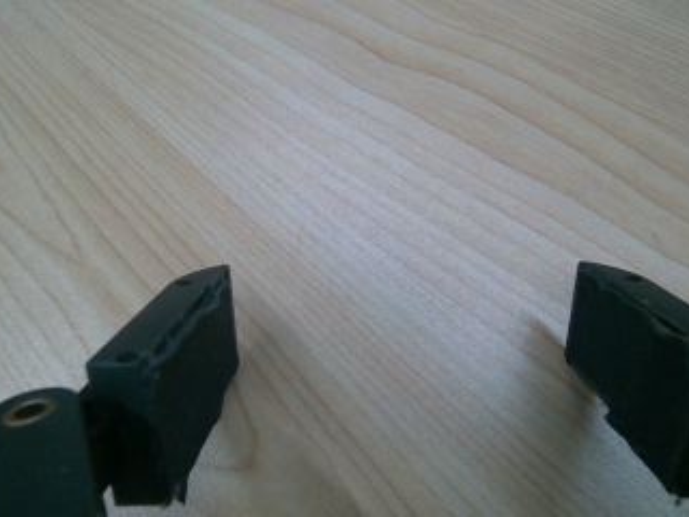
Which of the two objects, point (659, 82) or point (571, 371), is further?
point (659, 82)

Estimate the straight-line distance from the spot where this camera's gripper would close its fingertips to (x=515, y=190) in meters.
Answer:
0.043

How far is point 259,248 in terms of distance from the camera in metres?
0.118

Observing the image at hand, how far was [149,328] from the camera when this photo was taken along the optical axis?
2.65 inches

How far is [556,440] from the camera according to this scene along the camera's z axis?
9.4 cm

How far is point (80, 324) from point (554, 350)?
108mm

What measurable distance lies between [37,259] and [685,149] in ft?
0.581

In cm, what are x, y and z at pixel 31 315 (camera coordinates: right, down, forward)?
(-7.3, 1.3, 11.1)

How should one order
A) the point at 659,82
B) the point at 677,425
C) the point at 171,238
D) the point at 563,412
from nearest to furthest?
1. the point at 677,425
2. the point at 563,412
3. the point at 171,238
4. the point at 659,82

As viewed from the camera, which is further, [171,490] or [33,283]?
[33,283]

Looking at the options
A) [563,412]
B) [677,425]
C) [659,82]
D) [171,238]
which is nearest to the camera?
[677,425]

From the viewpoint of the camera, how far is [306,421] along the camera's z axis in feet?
0.321

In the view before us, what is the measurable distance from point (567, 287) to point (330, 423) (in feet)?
0.210

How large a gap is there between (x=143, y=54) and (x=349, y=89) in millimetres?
70

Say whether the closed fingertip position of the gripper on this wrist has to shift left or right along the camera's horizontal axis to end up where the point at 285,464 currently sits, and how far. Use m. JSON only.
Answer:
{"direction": "left", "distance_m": 0.025}

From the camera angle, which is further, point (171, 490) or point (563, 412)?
point (563, 412)

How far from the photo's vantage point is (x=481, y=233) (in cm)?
11.8

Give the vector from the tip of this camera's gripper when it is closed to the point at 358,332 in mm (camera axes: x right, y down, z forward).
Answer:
(-10, 10, -5)

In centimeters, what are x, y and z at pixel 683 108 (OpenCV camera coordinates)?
(10.3, -4.5, 13.7)

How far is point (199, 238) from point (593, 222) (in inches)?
4.00

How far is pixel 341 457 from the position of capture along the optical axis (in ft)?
0.309

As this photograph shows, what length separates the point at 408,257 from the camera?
0.380 ft

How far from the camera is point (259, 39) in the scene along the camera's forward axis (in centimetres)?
15.7

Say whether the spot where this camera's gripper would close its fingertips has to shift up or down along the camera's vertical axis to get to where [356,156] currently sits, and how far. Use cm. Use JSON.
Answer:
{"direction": "up", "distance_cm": 3.5}

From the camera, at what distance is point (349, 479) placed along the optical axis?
92mm

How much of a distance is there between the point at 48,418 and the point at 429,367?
71 mm

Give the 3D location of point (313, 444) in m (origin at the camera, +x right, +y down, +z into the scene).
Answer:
(-0.006, 0.038, 0.095)
